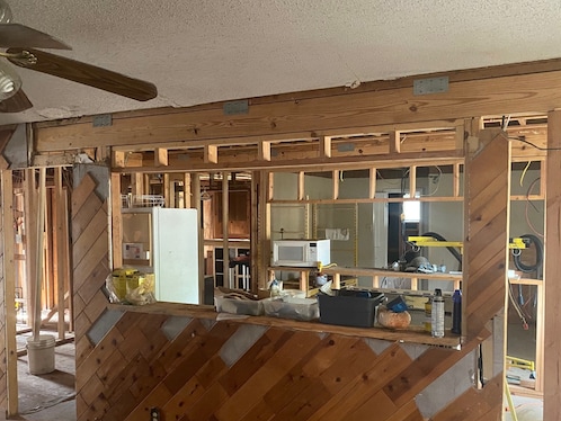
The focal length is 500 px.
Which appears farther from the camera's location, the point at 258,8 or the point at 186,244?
the point at 186,244

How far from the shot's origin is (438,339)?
2.67 m

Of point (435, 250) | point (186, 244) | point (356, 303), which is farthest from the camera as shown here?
point (435, 250)

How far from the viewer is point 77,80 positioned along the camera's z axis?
185 centimetres

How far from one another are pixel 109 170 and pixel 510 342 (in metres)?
5.95

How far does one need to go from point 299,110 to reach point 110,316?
81.1 inches

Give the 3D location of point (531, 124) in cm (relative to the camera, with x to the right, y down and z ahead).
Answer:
(229, -78, 466)

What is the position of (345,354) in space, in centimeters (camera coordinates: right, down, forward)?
(38, 84, 291)

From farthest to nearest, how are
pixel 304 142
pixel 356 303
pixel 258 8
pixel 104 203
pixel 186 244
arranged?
pixel 304 142, pixel 186 244, pixel 104 203, pixel 356 303, pixel 258 8

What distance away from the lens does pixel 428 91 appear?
2.80 meters

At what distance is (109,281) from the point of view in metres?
3.74

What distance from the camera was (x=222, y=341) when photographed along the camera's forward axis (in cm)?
329

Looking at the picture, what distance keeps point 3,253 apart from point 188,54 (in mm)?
2622

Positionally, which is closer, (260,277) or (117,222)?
(117,222)

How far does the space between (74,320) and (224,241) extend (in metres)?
2.79

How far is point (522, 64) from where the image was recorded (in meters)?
2.61

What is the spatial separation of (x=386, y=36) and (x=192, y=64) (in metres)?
1.08

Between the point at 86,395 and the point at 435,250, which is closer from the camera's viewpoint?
the point at 86,395

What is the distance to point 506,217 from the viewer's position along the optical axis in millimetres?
2596

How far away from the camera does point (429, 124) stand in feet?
9.25

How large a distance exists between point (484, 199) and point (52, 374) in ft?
16.0

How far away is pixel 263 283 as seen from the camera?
6.00 m

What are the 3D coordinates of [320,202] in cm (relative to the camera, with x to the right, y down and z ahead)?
(44, -9, 559)
